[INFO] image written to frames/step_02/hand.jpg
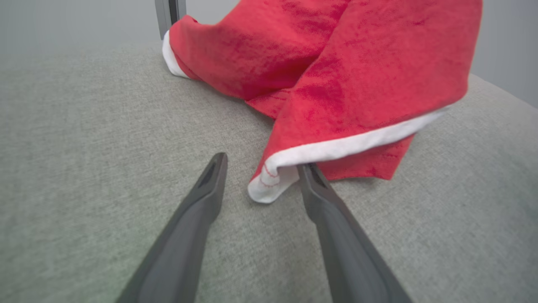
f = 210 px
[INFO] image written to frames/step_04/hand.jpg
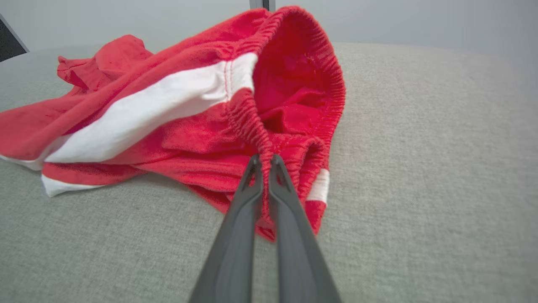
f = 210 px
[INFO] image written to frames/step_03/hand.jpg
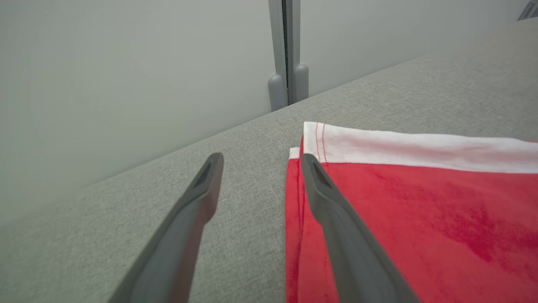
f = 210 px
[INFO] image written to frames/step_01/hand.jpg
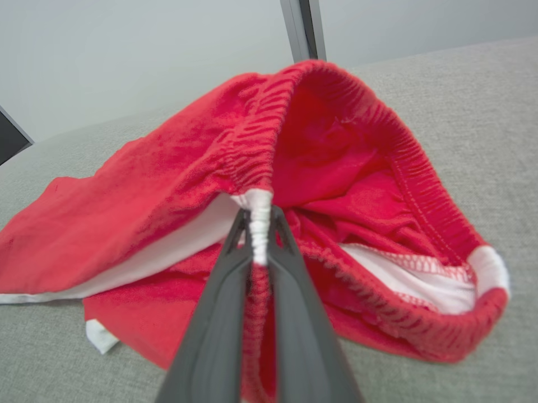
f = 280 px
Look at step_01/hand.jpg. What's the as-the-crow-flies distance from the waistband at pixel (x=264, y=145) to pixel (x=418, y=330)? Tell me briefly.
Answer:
That's roughly 8.5 centimetres.
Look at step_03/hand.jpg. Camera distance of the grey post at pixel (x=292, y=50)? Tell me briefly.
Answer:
I'd estimate 46.0 centimetres.
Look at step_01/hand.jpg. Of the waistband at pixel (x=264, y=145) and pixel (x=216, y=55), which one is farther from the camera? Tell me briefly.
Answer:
Probably pixel (x=216, y=55).
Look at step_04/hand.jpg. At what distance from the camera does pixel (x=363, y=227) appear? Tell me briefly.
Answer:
It's roughly 11.6 centimetres from the lens.
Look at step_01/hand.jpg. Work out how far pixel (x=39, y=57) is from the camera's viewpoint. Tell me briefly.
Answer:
Pixel (x=39, y=57) sits about 69.9 centimetres away.
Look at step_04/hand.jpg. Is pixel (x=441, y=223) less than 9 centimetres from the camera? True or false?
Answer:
false
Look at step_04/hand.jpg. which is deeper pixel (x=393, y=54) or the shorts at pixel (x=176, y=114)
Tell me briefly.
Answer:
Pixel (x=393, y=54) is more distant.
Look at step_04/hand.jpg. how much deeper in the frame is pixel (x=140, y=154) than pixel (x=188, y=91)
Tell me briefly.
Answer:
2.5 centimetres farther.
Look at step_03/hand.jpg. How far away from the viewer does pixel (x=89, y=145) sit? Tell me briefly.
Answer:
Somewhere near 42.5 centimetres.
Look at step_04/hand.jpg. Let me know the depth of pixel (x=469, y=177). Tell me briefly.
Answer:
The camera is 13.4 centimetres from pixel (x=469, y=177).
